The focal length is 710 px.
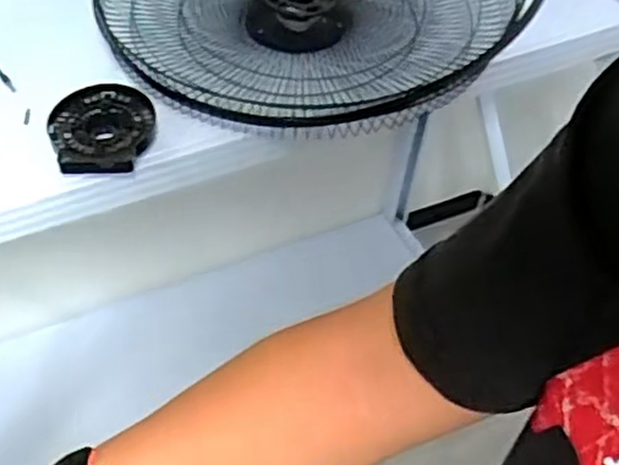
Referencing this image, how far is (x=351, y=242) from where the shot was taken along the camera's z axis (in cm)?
178.7

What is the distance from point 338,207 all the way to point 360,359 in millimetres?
1287

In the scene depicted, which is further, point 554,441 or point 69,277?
point 69,277

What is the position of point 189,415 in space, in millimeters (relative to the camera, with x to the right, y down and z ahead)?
(-68, 101, 395)

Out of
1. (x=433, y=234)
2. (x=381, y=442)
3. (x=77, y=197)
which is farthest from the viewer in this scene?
(x=433, y=234)

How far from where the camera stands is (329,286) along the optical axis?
1.856 meters

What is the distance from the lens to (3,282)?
1350 millimetres

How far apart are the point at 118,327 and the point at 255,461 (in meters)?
1.281

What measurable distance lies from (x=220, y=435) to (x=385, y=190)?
1.357 m

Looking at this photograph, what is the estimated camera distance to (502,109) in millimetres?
1080

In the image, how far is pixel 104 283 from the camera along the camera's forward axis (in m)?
1.515

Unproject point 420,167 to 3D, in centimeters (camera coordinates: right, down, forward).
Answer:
(24.6, -15.3, 171.6)

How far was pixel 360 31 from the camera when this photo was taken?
873 mm

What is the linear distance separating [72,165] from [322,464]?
438 mm

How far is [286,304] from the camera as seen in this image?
1.813 metres

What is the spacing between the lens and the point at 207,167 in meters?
0.790

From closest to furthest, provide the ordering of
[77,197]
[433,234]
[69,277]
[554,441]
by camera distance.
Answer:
[554,441] → [77,197] → [69,277] → [433,234]

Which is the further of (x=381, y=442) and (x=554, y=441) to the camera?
(x=381, y=442)

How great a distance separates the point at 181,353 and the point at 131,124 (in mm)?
1026

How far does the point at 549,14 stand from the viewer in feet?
2.945

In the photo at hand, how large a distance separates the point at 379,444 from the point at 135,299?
4.185 ft

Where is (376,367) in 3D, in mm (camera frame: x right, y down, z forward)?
(32, 70, 387)

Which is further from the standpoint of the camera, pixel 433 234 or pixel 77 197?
pixel 433 234
